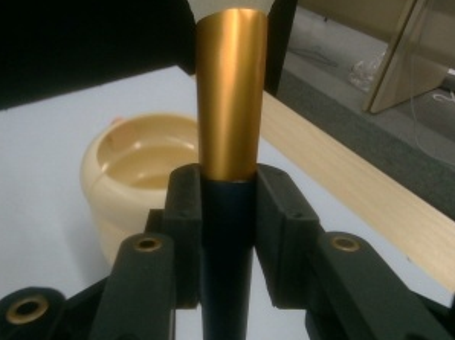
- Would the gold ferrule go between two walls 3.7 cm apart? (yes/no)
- yes
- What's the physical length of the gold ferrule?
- around 4.2 cm
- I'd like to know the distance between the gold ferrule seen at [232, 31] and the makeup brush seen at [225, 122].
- around 2.2 cm
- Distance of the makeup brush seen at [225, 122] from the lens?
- around 8.3 cm
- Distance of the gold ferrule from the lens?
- around 7.8 cm
